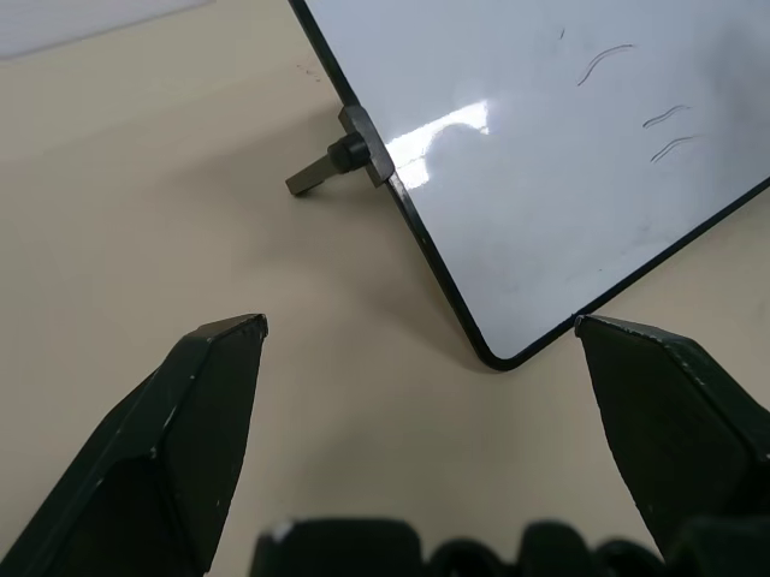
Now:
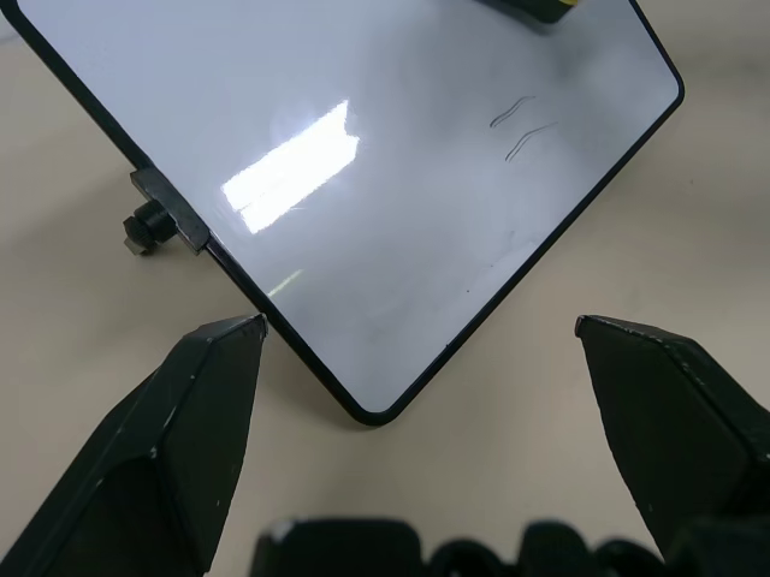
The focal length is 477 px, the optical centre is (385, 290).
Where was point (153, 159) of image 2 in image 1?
[359, 98]
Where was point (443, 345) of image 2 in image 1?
[569, 314]
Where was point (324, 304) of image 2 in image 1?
[475, 252]
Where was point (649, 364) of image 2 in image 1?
on the gripper
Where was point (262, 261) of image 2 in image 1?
[431, 203]
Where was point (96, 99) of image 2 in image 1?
[324, 42]
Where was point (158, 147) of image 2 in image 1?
[364, 90]
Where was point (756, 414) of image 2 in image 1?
on the gripper
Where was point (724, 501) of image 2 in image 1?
on the gripper
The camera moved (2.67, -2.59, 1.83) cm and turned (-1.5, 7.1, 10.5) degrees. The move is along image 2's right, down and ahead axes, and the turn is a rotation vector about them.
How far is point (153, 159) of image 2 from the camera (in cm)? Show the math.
Same point in image 1: (359, 98)
Lens distortion: small
Without the rotation = (359, 98) rotated by (1.5, -7.1, -10.5) degrees = (262, 93)
Shift in x = 262 - 153 = 109 px
Pixels from centre = 262 - 385 = -123 px
Depth = (focal length * move right - pixels from centre * move ahead) / shift = (477 * 2.67 - (-123) * 1.83) / 109 = (1273.59 - (-225.09)) / 109 = 1498.68 / 109 = 13.7 cm
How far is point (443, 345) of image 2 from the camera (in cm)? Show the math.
Same point in image 1: (569, 314)
Lens distortion: small
Without the rotation = (569, 314) rotated by (1.5, -7.1, -10.5) degrees = (504, 274)
Shift in y = 274 - 345 = -71 px
Pixels from centre = 274 - 290 = -16 px
Depth = (focal length * move down - pixels from centre * move ahead) / shift = (477 * (-2.59) - (-16) * 1.83) / (-71) = (-1235.43 - (-29.28)) / (-71) = -1206.15 / (-71) = 17.0 cm
